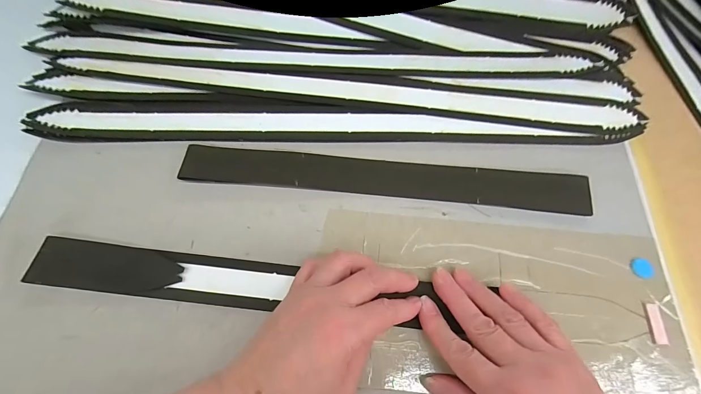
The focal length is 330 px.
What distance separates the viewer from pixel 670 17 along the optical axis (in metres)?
0.398

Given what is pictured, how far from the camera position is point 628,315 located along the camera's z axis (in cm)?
26.2

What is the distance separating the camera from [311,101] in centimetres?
32.1

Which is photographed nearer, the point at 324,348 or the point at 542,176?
the point at 324,348

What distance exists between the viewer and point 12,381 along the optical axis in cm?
22.4

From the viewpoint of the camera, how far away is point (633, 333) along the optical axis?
256 mm

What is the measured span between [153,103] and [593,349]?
424mm

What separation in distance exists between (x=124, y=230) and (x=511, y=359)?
29.3cm

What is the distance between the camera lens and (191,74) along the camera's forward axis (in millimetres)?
322

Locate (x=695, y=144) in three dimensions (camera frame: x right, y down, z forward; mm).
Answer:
(343, -53, 330)

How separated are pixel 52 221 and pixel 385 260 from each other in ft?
0.869

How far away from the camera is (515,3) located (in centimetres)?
33.4

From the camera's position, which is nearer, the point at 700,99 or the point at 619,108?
the point at 619,108

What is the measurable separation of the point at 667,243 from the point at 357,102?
0.299 meters

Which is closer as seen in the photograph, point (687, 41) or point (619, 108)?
point (619, 108)

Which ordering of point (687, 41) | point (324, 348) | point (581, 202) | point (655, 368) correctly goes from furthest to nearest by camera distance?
point (687, 41), point (581, 202), point (655, 368), point (324, 348)

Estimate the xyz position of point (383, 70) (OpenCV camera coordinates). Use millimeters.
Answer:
(33, -128, 335)

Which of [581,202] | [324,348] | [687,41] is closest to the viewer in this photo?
[324,348]

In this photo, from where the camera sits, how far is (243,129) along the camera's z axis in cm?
30.4

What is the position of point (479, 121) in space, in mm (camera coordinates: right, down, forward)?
(124, -73, 319)

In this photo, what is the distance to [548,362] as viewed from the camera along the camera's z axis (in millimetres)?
200

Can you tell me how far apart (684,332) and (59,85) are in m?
0.569

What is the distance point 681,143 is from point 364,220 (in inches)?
12.88
